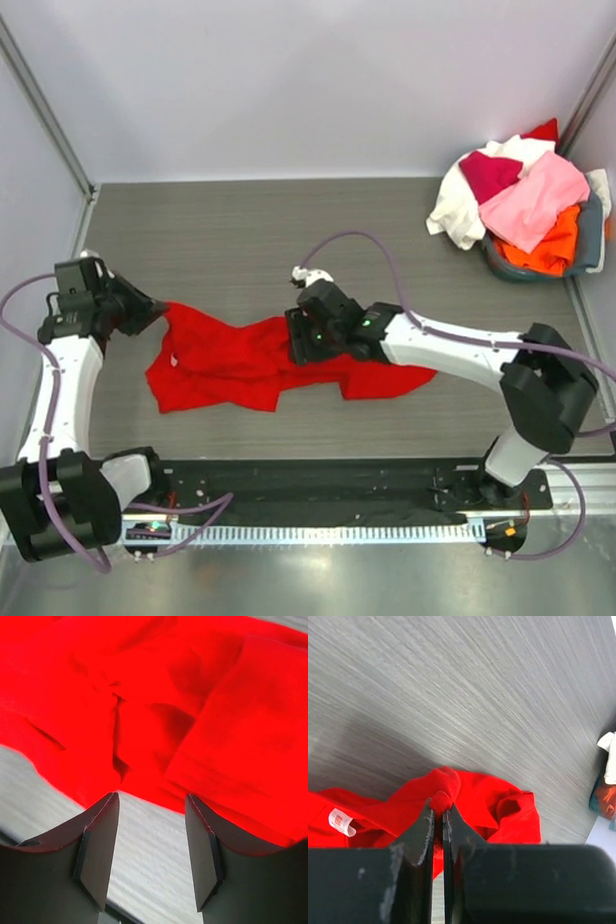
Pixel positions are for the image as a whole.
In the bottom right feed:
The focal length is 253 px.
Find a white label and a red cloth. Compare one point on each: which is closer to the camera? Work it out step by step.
White label: pixel (341, 821), depth ≈ 23.8 cm
Red cloth: pixel (441, 801), depth ≈ 13.1 cm
Comparison: 13.1 < 23.8
Answer: red cloth
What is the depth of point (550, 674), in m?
0.429
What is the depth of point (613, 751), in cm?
63.8
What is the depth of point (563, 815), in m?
0.642
